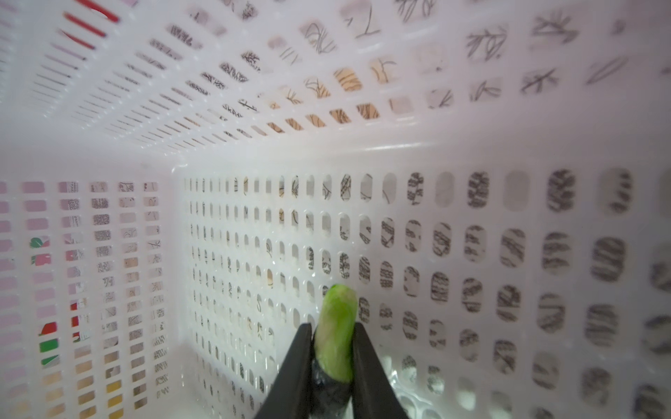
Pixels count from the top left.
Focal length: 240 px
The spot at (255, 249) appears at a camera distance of 13.8 centimetres.
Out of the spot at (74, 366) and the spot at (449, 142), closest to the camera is the spot at (449, 142).
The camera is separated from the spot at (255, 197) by 13.5 centimetres.
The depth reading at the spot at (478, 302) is 7.7 centimetres.
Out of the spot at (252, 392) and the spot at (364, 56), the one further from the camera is the spot at (252, 392).
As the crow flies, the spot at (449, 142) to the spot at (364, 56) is 3.8 centimetres.
